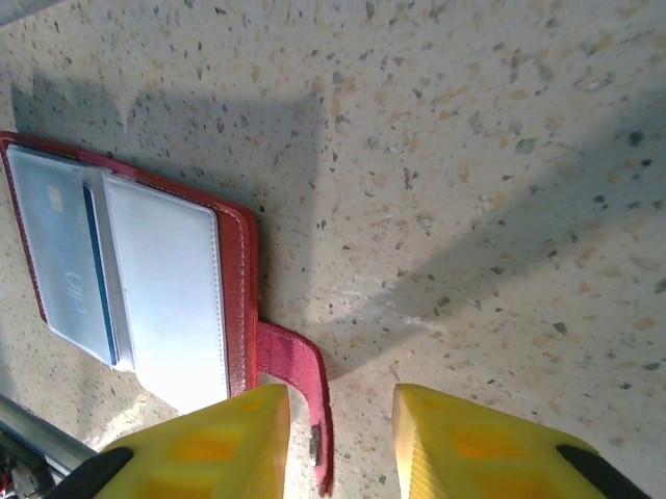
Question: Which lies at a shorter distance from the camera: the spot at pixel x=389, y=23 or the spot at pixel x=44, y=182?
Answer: It looks like the spot at pixel x=389, y=23 is nearer.

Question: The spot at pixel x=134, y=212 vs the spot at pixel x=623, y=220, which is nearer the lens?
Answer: The closer one is the spot at pixel x=623, y=220.

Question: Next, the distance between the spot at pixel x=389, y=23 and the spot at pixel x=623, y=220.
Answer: Straight line: 6.2 cm.

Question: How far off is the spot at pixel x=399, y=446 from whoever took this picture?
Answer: Somewhere near 8.6 cm.

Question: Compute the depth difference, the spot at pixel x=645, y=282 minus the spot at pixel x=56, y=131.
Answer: Estimated -9.3 cm.

